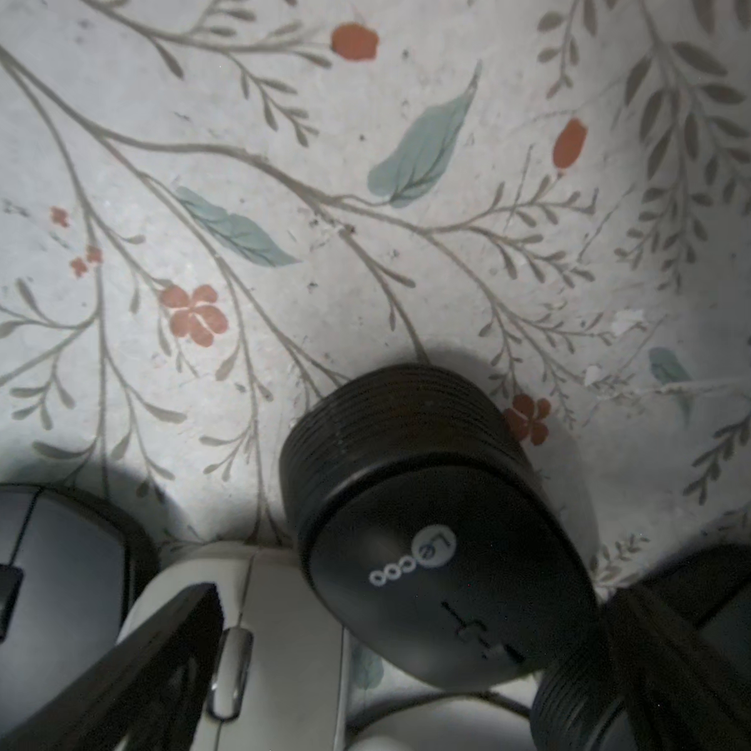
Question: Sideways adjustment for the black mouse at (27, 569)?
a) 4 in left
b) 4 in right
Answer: a

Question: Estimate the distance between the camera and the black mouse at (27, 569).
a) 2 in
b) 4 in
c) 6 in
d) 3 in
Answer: b

